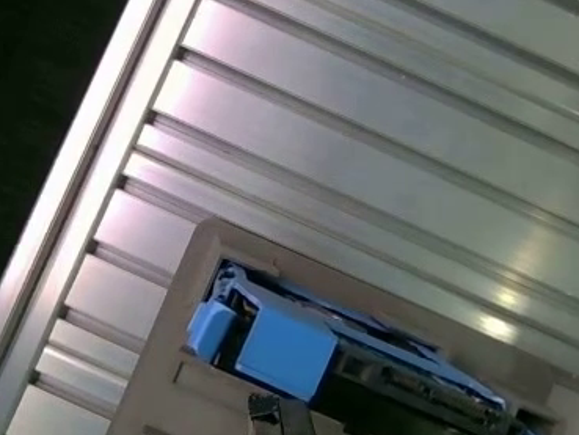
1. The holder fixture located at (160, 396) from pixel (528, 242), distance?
Approximately 224 millimetres
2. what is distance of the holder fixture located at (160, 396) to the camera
Approximately 339 millimetres
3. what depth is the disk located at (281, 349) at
Approximately 194 millimetres
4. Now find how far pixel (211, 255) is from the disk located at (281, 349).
Approximately 152 millimetres
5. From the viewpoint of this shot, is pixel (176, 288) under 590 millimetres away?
Yes
